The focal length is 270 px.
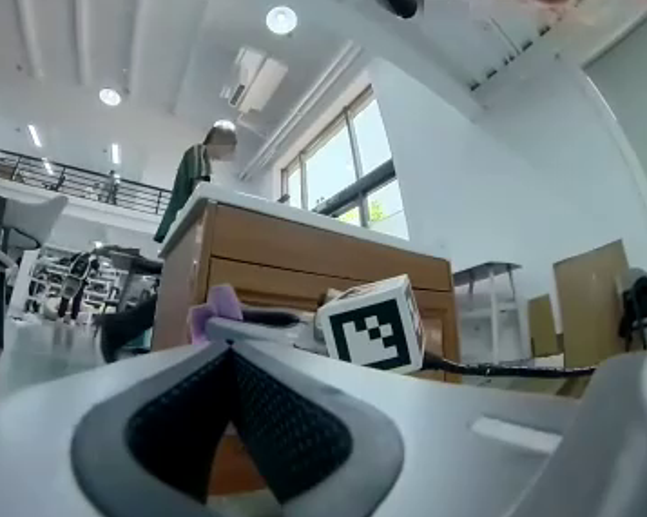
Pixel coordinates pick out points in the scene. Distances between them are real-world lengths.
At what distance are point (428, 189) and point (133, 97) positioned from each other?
7478 mm

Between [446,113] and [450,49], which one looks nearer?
[450,49]

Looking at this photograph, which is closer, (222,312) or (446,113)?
(222,312)

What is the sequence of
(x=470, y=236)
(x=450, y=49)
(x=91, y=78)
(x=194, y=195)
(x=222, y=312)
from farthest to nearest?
(x=91, y=78), (x=470, y=236), (x=450, y=49), (x=194, y=195), (x=222, y=312)

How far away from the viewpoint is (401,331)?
0.711 ft

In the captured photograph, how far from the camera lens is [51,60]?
345.7 cm

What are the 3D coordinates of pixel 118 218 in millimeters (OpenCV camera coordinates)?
(-4639, -796, 5067)

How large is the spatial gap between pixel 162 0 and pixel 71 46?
290.2 centimetres

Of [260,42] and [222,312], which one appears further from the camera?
[260,42]

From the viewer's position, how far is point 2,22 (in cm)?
181.0

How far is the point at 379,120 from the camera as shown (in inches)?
181.69

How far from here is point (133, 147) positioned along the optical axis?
19.903ft

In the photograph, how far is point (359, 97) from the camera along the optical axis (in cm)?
499.7

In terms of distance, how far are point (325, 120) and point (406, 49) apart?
3.891 m

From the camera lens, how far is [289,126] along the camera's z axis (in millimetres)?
5812

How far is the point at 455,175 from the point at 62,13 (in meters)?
8.169

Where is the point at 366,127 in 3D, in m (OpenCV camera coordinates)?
(0.902, -2.346, 4.858)

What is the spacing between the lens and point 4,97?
324.6 centimetres

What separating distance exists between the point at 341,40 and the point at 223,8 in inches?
93.63

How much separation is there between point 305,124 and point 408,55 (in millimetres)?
4081

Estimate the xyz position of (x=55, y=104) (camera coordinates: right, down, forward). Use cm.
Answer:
(-702.9, -408.1, 424.9)

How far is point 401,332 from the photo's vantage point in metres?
0.217

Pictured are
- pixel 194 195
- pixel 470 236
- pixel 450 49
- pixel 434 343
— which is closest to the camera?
pixel 194 195
